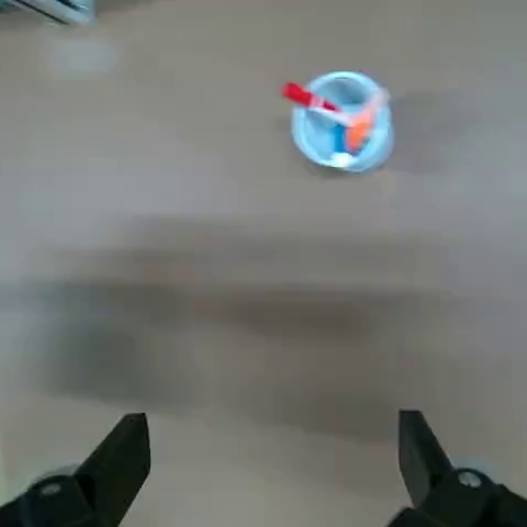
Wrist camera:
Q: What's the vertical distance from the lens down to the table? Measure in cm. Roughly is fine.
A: It's 51 cm up.
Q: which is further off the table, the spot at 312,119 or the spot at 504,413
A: It's the spot at 312,119.
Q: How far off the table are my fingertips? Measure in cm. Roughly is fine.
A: I'd estimate 37 cm.
